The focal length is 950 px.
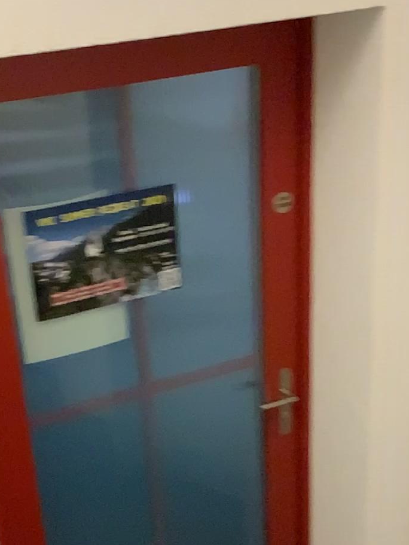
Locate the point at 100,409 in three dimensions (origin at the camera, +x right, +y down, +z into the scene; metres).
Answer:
(-0.30, 0.39, 2.68)

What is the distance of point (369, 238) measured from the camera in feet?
8.11

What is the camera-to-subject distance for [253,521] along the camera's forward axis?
10.2 feet

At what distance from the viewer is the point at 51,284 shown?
2.45 m

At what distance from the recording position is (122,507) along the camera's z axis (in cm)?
352

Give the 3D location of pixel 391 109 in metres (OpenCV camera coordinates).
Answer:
(0.45, -0.39, 2.36)

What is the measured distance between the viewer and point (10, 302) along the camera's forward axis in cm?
240

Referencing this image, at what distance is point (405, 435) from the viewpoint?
2.77 meters

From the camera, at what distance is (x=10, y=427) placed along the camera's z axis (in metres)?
2.52

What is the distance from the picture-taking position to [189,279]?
2.72 m

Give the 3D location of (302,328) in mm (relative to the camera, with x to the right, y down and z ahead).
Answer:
(287, 166, 2802)

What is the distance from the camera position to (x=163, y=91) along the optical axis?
2.44 metres
